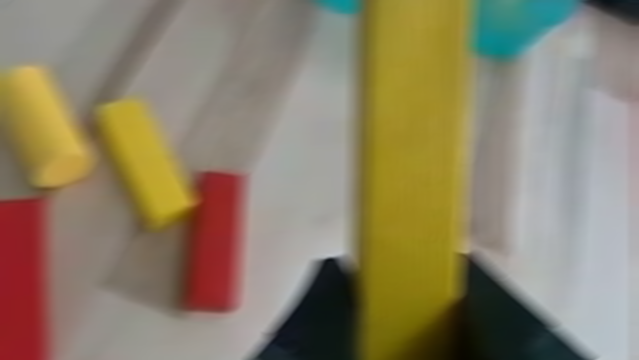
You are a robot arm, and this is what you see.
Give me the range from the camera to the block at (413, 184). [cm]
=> Somewhere near 8.4 centimeters.
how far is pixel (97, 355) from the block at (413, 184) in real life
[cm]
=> The distance is about 24.5 centimeters.
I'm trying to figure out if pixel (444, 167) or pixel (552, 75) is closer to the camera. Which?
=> I'd say pixel (444, 167).
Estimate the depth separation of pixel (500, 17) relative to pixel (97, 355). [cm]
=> by 15.3 centimeters
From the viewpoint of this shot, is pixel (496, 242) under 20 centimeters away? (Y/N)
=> N
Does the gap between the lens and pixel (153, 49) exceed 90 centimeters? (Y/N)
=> N
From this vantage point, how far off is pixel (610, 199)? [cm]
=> The camera is 42.9 centimeters from pixel (610, 199).
